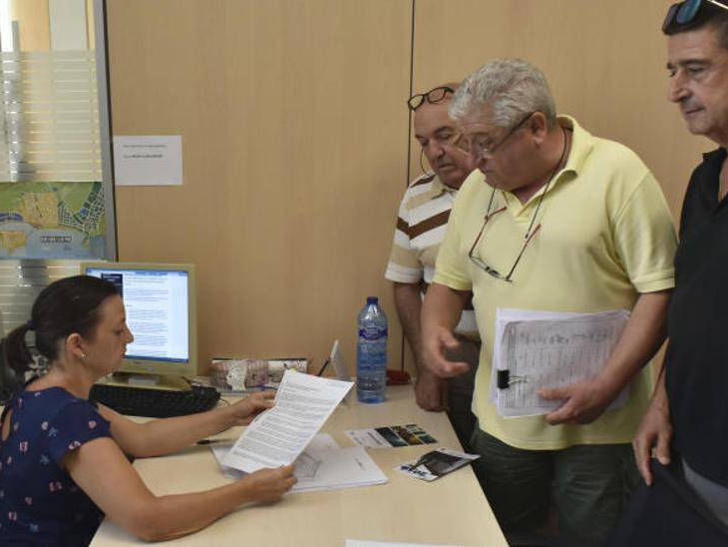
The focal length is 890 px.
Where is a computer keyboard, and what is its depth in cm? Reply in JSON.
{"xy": [154, 400], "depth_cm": 244.4}
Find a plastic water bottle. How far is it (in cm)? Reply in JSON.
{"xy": [371, 354], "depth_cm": 252.0}
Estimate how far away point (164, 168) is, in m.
2.709
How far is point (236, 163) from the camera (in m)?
2.688
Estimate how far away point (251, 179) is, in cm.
269.3
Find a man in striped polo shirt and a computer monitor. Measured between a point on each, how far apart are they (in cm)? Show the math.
Man in striped polo shirt: pixel (425, 247), depth ≈ 245.1 cm
Computer monitor: pixel (154, 321), depth ≈ 260.8 cm
Gap across the image ≈ 79.4 cm
Depth gap = 260.8 - 245.1 = 15.7 cm
Distance = sqrt(gap across the image^2 + depth gap^2) = sqrt(79.4^2 + 15.7^2) = 80.9 cm
